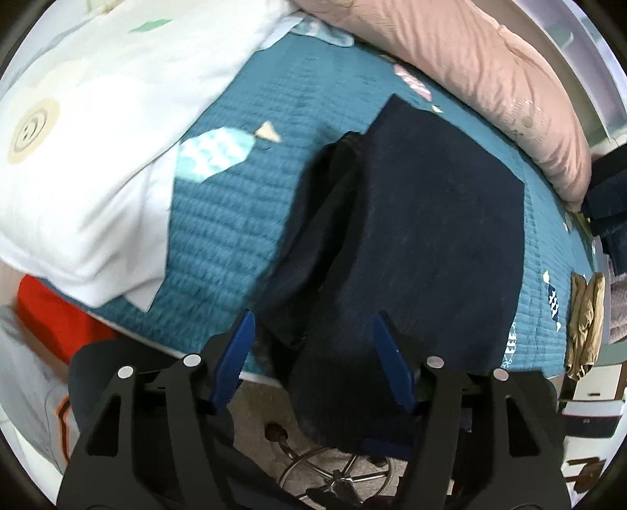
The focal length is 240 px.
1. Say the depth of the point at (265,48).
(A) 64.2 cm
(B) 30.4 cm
B
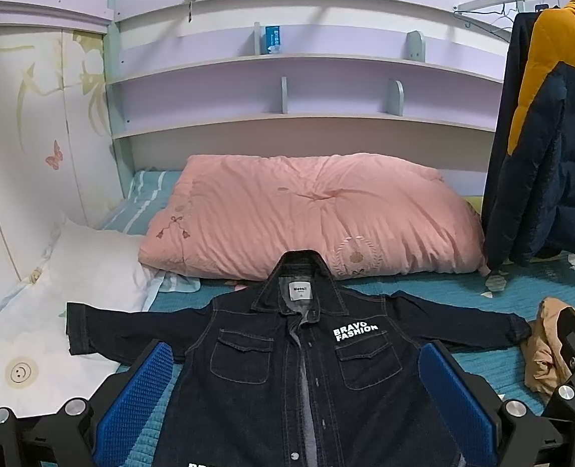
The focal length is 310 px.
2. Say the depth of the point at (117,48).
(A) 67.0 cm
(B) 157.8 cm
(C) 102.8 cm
C
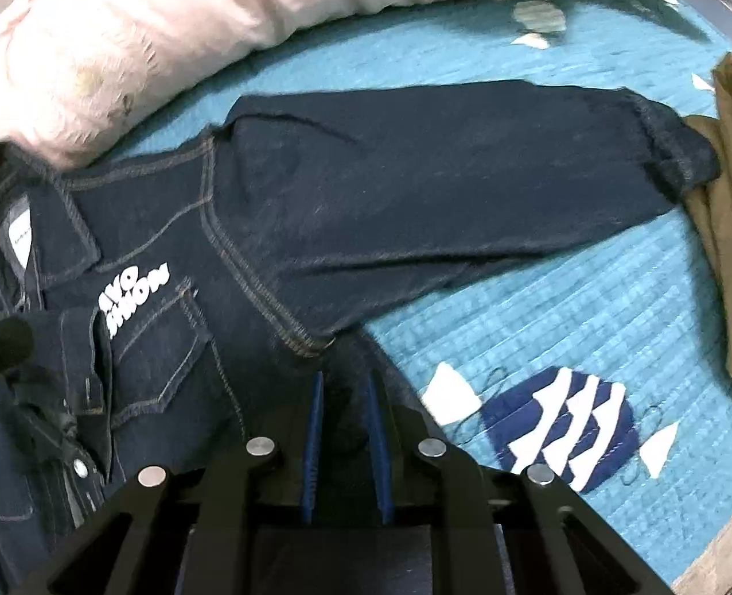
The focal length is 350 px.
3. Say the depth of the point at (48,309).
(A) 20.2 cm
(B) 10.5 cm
A
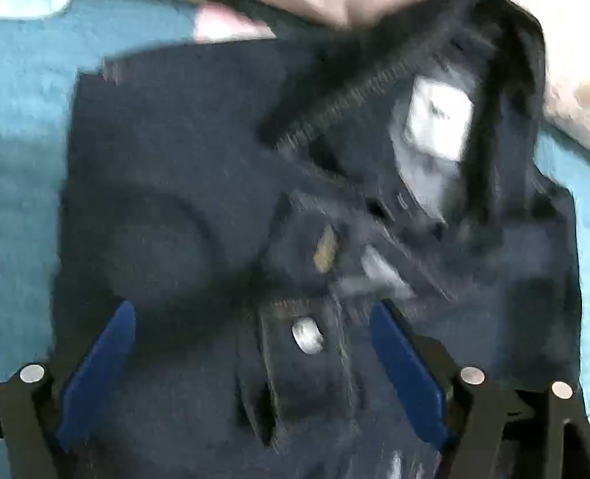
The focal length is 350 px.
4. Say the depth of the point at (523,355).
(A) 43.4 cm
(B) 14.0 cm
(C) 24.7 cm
C
